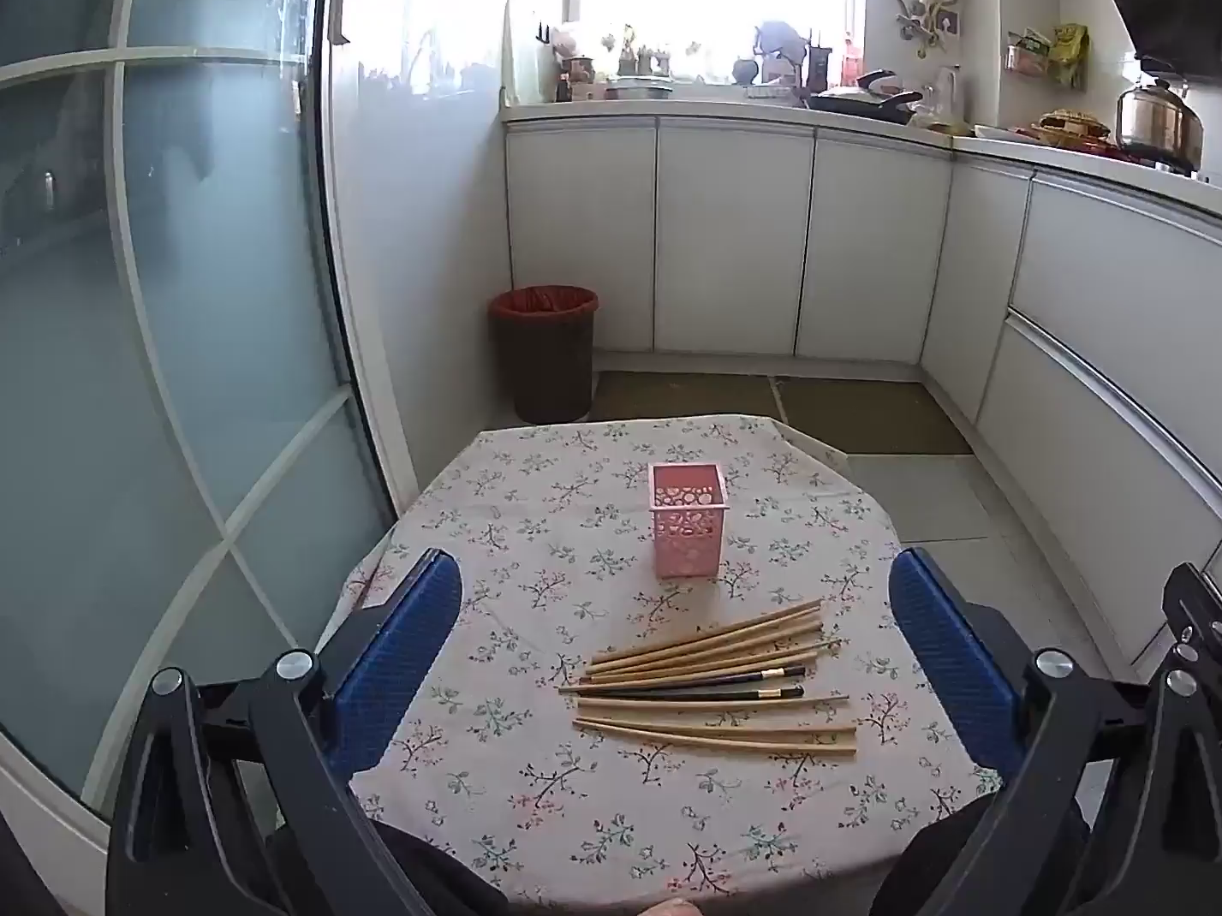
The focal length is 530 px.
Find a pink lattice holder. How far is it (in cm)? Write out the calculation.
Location: (680, 545)
Opposite edges: (686, 463), (693, 576)
Apparent span = sqrt((693 - 686)^2 + (576 - 463)^2) = 113 px
Physical span ≈ 12.1 cm
Depth = focal length * physical span / apparent span = 530 * 12.1 / 113 = 56.8 cm
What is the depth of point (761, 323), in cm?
145.3
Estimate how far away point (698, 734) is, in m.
0.380
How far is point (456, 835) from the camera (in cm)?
27.4
